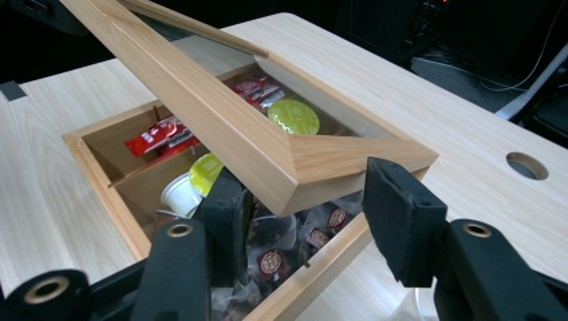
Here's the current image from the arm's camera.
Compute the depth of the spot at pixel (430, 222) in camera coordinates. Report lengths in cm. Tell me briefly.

7 centimetres, roughly.

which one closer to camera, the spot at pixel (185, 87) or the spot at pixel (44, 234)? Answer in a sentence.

It looks like the spot at pixel (185, 87) is nearer.

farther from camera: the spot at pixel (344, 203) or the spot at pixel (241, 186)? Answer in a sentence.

It would be the spot at pixel (344, 203).

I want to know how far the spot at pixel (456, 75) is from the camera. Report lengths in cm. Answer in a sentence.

The depth is 182 centimetres.

